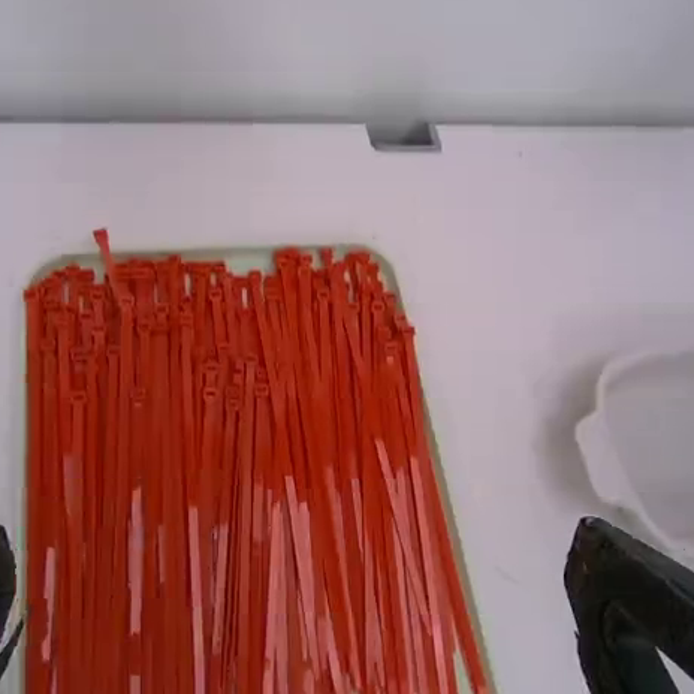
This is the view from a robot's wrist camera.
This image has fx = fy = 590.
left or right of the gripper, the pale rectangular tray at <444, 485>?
right

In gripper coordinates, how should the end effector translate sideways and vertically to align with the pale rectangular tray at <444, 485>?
103 mm to the right and 184 mm down

